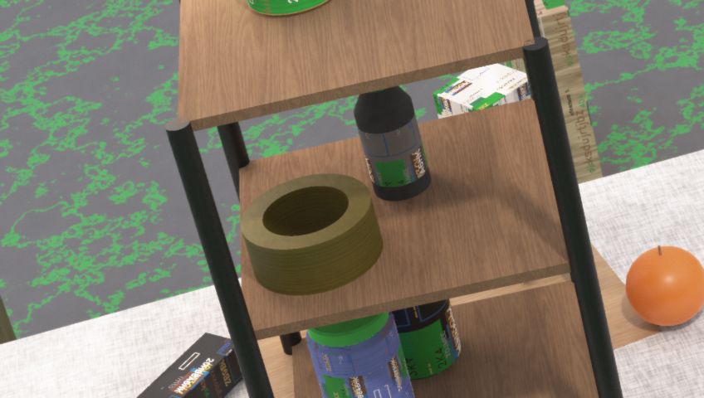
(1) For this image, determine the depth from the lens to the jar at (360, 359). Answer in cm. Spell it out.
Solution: Two hundred thirteen centimetres.
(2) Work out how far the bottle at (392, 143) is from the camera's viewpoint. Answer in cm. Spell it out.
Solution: Two hundred twelve centimetres.
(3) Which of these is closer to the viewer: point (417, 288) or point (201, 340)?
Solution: Point (417, 288).
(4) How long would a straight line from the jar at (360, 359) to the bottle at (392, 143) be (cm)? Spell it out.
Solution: Nineteen centimetres.
